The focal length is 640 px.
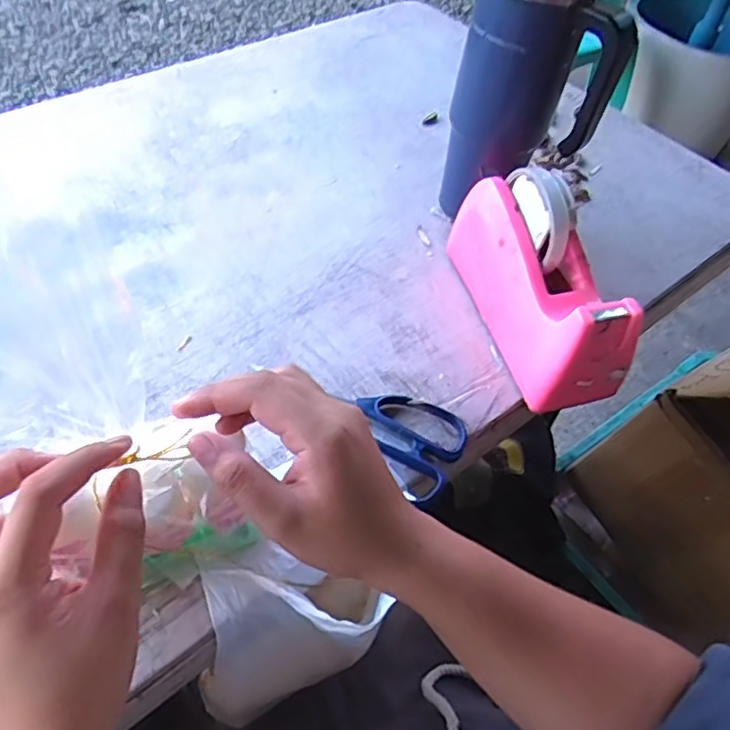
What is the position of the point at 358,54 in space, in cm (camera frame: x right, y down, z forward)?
(-0.8, -39.7, 81.9)

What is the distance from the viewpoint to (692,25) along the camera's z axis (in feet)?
5.929

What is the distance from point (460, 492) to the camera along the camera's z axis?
2.551ft

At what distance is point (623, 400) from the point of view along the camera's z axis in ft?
4.658

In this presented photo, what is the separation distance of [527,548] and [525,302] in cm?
44.6

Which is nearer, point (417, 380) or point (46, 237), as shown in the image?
point (417, 380)

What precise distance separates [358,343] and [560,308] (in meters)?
0.158

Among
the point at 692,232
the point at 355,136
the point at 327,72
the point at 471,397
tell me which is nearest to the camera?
the point at 471,397

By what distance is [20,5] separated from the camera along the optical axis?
2240 millimetres

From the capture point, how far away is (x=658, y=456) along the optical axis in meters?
0.774

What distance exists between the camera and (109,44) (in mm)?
2127

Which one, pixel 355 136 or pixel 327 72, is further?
pixel 327 72

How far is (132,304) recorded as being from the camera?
51.9 cm

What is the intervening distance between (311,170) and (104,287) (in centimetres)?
24.2

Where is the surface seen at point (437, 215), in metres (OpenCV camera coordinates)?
(0.070, -0.145, 0.622)

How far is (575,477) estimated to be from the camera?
2.966 ft

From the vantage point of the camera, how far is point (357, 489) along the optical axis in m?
0.295

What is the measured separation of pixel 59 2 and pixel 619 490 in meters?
2.483

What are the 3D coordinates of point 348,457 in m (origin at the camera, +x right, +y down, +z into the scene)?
(-0.008, 0.042, 0.294)

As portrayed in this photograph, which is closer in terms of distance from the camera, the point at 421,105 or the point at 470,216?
the point at 470,216

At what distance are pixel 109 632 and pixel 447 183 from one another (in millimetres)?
487

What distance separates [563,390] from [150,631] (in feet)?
1.048

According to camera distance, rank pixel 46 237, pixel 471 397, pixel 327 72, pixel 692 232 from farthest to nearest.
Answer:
1. pixel 327 72
2. pixel 692 232
3. pixel 46 237
4. pixel 471 397
